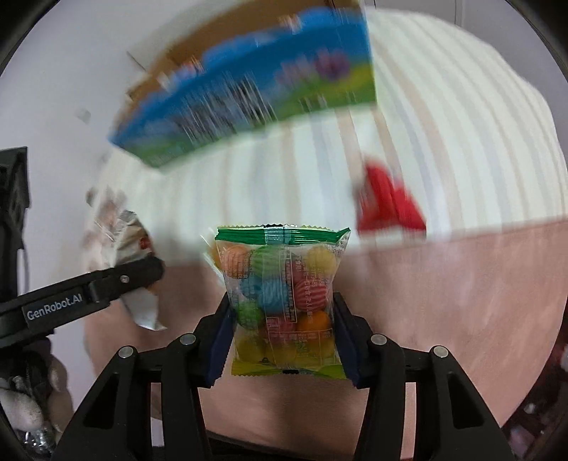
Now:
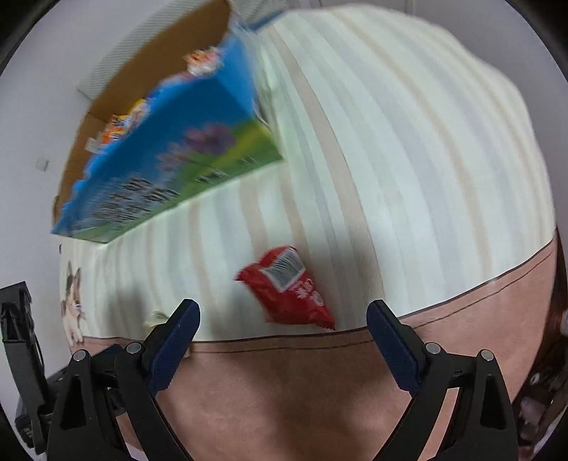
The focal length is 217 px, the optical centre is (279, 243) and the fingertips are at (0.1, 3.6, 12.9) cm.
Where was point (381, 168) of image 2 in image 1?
[453, 122]
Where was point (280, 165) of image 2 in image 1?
[374, 106]
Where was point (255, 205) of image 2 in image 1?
[352, 134]
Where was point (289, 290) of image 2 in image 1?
[399, 192]
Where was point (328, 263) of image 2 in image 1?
[420, 183]
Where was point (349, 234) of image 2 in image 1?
[436, 162]
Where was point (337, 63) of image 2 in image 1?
[412, 49]
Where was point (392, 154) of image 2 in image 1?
[460, 116]
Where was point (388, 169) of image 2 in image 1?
[458, 124]
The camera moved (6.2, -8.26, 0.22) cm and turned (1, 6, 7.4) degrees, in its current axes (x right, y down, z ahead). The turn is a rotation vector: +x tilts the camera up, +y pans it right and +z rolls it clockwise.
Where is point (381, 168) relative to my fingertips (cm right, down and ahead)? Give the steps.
Same point in image 1: (453, 122)
Lens distortion: too large to triangulate
Depth by eye: about 16.6 cm
Right of the camera: about 8.8 cm
Down from the camera: about -6.5 cm
Offset = (right, down, depth) - fingertips = (8.8, -6.5, 16.6) - (0.1, 3.6, 12.9) = (8.7, -10.1, 3.7) cm
Between the fingers? no
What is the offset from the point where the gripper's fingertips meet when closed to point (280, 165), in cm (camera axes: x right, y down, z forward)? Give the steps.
Same point in image 1: (374, 106)
Lens distortion: too large to triangulate
Depth by eye: about 19.7 cm
Right of the camera: about 0.1 cm
Down from the camera: about -7.5 cm
Offset = (right, down, depth) - fingertips = (0.1, -7.5, 19.7) - (0.1, 3.6, 12.9) = (0.0, -11.1, 6.8) cm
Between the fingers? no
